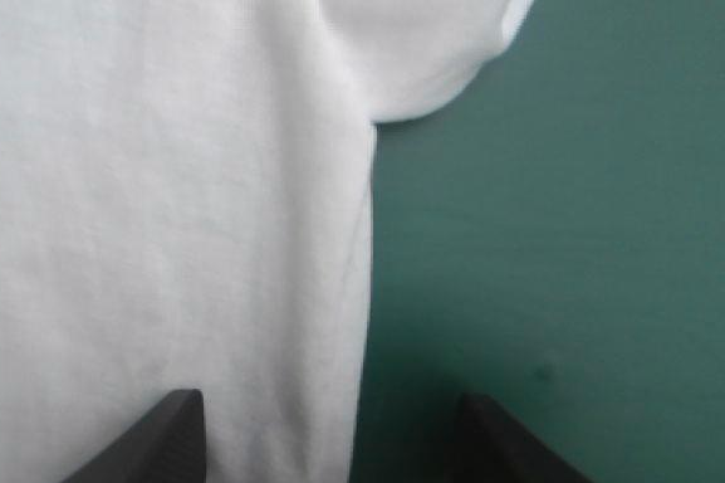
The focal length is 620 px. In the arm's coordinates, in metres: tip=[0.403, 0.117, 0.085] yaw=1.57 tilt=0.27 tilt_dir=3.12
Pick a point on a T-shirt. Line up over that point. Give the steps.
T-shirt: pixel (145, 169)
Where the gripper would land: (328, 435)
Gap right in the image ≈ -0.034 m
Gap up in the image ≈ 0.051 m
Image right, in the arm's axes = (cos(yaw), sin(yaw)) = (cos(1.57), sin(1.57)) = (0.001, 1.000)
Image up, in the arm's axes = (-sin(yaw), cos(yaw)) = (-1.000, 0.001)
Move = gap right × image right + gap up × image up = -0.034 × (0.001, 1.000) + 0.051 × (-1.000, 0.001) = (-0.051, -0.034) m
Goal = tip + move = (0.403, 0.117) + (-0.051, -0.034) = (0.352, 0.083) m
Distance to move = √((-0.051)² + (-0.034)²) = 0.061 m
Lined up already (within 0.02 m)? 0.061 ≥ 0.02, so no
